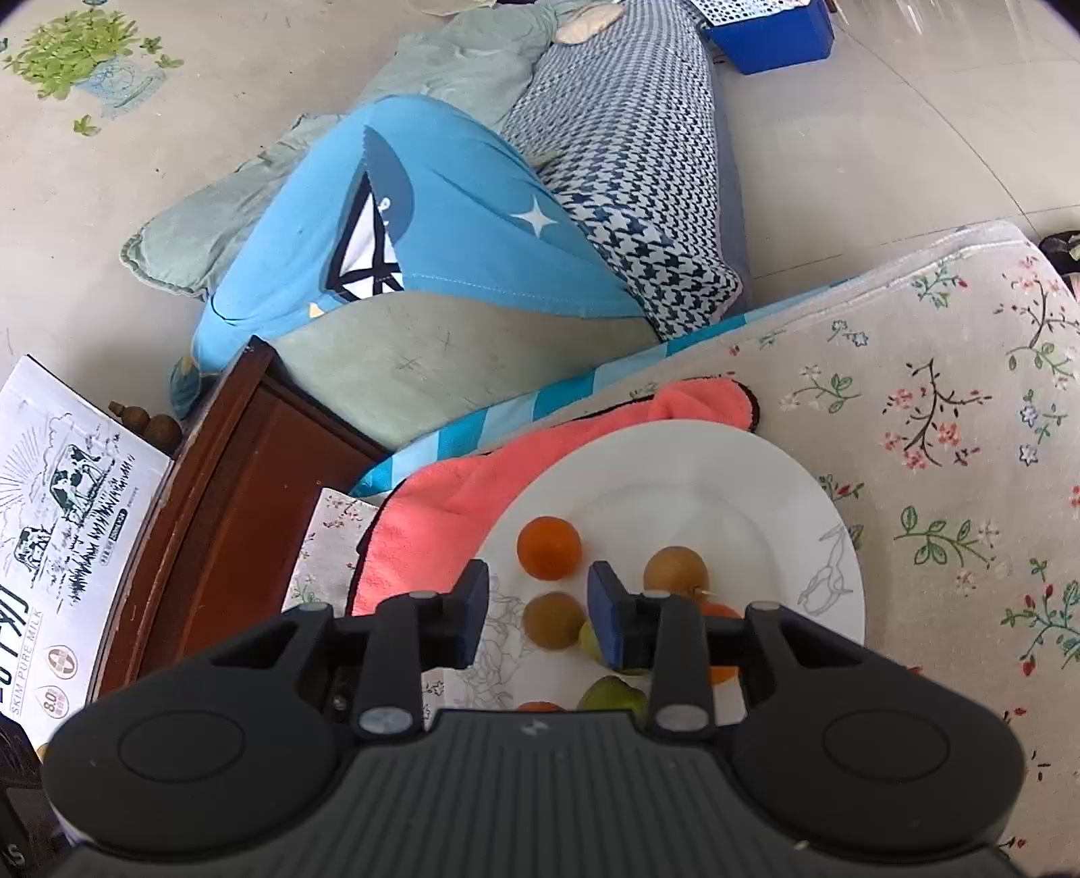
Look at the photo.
Query: Can I get the width of the orange at (549, 544)? A rough figure will do. Reply in plain English.
Result: To grasp the orange at (549, 544), the gripper must open about 3 cm.
Query: Find the depth of the orange at (549, 544). A rough figure will do. Reply in plain English.
Result: The distance between the lens and the orange at (549, 544) is 24 cm.
Query: Please determine how far apart the floral cloth at (920, 385) and the brown fruit at (553, 620) are. A rough figure will do. Reply in plain English.
Result: The estimated distance from the brown fruit at (553, 620) to the floral cloth at (920, 385) is 20 cm.
